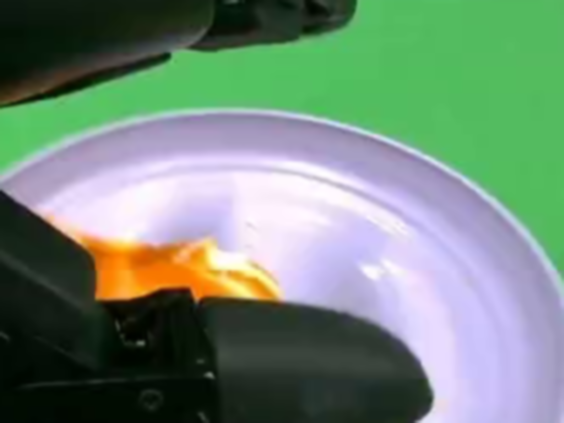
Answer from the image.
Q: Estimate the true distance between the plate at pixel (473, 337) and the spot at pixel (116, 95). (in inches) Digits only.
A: 9.0
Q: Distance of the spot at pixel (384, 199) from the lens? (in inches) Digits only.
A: 10.6
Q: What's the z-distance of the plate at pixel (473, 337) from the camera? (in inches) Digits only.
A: 8.5
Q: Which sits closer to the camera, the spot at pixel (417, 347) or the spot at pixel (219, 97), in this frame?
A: spot at pixel (417, 347)
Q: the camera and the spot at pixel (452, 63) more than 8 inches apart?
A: Yes.
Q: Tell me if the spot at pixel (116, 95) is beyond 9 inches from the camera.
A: Yes.
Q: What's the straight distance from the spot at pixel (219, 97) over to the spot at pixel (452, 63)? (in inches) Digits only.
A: 5.9
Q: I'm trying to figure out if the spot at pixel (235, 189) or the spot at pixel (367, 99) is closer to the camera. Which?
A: spot at pixel (235, 189)
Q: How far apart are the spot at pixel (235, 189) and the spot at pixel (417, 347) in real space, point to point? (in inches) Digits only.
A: 4.0
